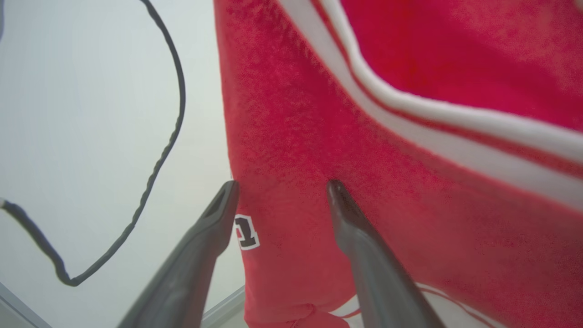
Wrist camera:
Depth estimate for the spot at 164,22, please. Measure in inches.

16.0 inches, roughly.

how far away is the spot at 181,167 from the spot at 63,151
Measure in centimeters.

Estimated: 19.4 centimeters.

